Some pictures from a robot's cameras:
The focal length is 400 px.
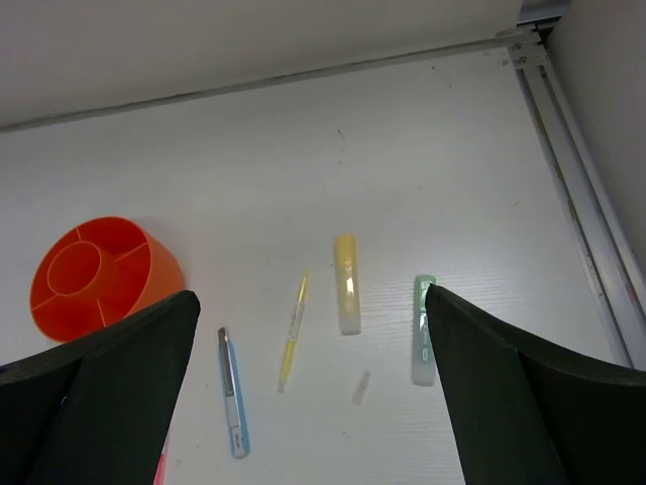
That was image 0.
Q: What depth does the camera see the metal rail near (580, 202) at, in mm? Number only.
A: 479
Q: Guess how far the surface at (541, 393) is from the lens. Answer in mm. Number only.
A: 70
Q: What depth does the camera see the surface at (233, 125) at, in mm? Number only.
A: 620
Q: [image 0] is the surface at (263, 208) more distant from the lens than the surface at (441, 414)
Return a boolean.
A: True
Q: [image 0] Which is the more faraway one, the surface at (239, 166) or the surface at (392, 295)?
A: surface at (239, 166)
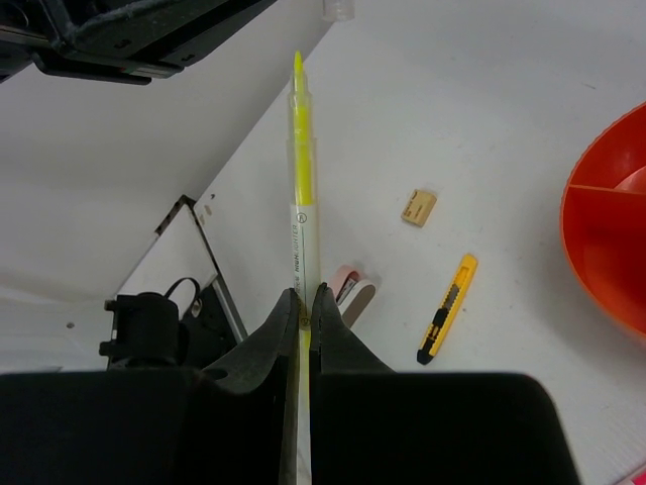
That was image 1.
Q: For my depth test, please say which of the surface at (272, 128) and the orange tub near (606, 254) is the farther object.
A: surface at (272, 128)
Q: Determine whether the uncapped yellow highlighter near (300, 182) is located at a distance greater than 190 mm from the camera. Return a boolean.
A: False
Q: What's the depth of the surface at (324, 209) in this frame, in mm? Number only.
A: 483
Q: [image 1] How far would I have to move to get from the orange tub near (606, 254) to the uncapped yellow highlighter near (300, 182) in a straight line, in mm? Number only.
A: 241
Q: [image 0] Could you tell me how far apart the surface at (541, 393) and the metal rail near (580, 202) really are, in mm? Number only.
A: 497
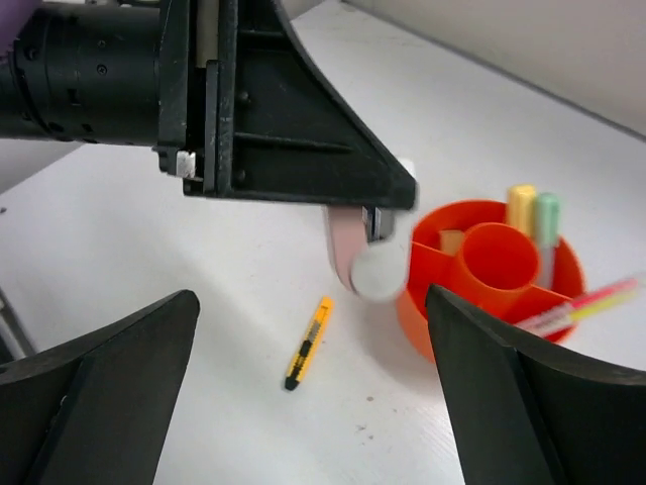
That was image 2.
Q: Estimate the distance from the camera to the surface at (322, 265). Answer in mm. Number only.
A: 448
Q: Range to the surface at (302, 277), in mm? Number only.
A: 442
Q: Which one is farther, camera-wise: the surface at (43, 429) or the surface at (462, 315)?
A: surface at (462, 315)
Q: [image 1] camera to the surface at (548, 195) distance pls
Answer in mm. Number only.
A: 323
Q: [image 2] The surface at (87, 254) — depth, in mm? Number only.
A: 475
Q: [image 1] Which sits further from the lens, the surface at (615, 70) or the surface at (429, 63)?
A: surface at (429, 63)
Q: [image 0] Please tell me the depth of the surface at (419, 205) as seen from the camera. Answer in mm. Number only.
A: 510
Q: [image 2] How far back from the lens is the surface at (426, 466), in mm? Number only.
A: 339
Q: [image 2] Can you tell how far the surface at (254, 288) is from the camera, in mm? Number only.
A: 438
